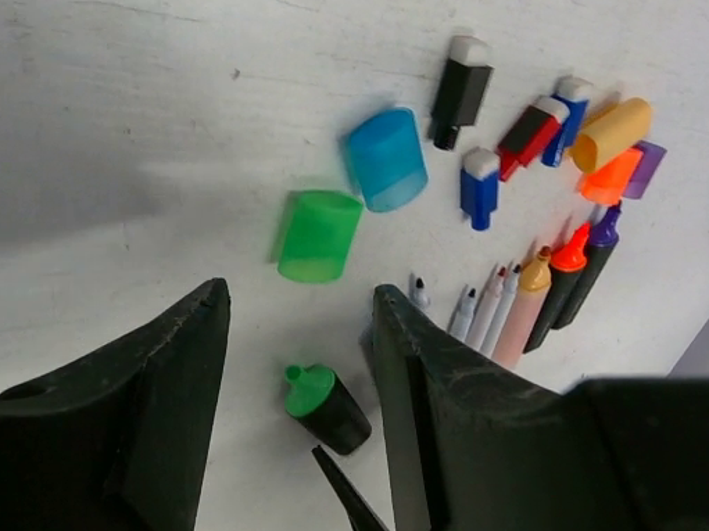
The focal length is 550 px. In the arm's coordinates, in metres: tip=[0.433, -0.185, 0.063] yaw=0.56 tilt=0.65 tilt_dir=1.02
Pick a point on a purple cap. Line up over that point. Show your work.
Purple cap: pixel (654, 153)
Where the gripper would land: (226, 218)
Gap right in the picture ≈ 0.247 m
Gap up in the picture ≈ -0.038 m, after correcting for the viewing angle (in raw pixels, the point is above the landing spot)
Picture right, in the arm's axes = (cos(yaw), sin(yaw)) = (cos(0.56), sin(0.56)) = (0.847, 0.531)
Picture up, in the arm's axes = (-sin(yaw), cos(yaw)) = (-0.531, 0.847)
Move = gap right * picture right + gap up * picture up = 0.247 * (0.847, 0.531) + (-0.038) * (-0.531, 0.847) = (0.229, 0.099) m
Goal = tip + move = (0.433, -0.185) + (0.229, 0.099) = (0.662, -0.086) m
Distance to move = sqrt(0.229^2 + 0.099^2) = 0.249 m
Lined up before the move (within 0.02 m)? 0.249 >= 0.02, so no
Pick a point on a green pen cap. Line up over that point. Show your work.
Green pen cap: pixel (323, 221)
Where the gripper would land: (226, 218)
Gap right in the picture ≈ 0.031 m
Gap up in the picture ≈ -0.005 m
Picture right, in the arm's axes = (cos(yaw), sin(yaw)) = (cos(0.56), sin(0.56)) = (0.847, 0.531)
Picture up, in the arm's axes = (-sin(yaw), cos(yaw)) = (-0.531, 0.847)
Move = gap right * picture right + gap up * picture up = 0.031 * (0.847, 0.531) + (-0.005) * (-0.531, 0.847) = (0.029, 0.012) m
Goal = tip + move = (0.433, -0.185) + (0.029, 0.012) = (0.462, -0.173) m
Distance to move = sqrt(0.029^2 + 0.012^2) = 0.031 m
Lined up before the move (within 0.02 m)? 0.031 >= 0.02, so no
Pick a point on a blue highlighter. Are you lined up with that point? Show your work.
Blue highlighter: pixel (573, 90)
Where the gripper would land: (226, 218)
Gap right in the picture ≈ 0.159 m
Gap up in the picture ≈ 0.015 m
Picture right, in the arm's axes = (cos(yaw), sin(yaw)) = (cos(0.56), sin(0.56)) = (0.847, 0.531)
Picture up, in the arm's axes = (-sin(yaw), cos(yaw)) = (-0.531, 0.847)
Move = gap right * picture right + gap up * picture up = 0.159 * (0.847, 0.531) + 0.015 * (-0.531, 0.847) = (0.127, 0.097) m
Goal = tip + move = (0.433, -0.185) + (0.127, 0.097) = (0.560, -0.088) m
Distance to move = sqrt(0.127^2 + 0.097^2) = 0.160 m
Lined up (within 0.02 m)? 0.160 >= 0.02, so no
